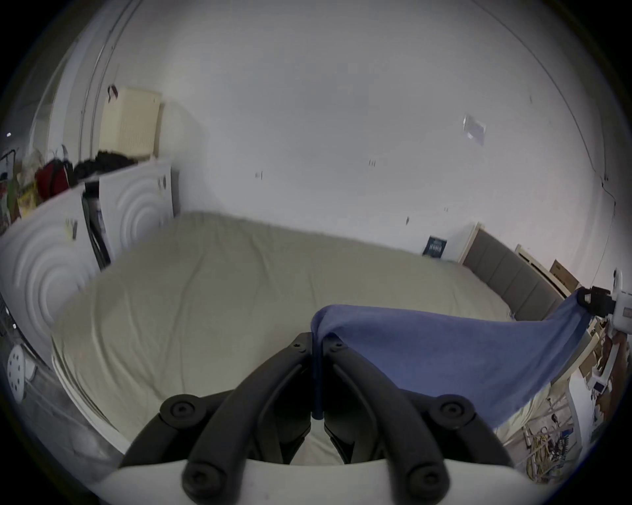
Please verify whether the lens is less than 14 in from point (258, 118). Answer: nope
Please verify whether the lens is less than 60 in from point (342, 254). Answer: yep
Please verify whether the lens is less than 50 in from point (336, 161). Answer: yep
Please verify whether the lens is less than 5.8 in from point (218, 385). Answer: nope
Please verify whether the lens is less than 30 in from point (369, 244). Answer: nope
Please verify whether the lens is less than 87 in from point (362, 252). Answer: yep
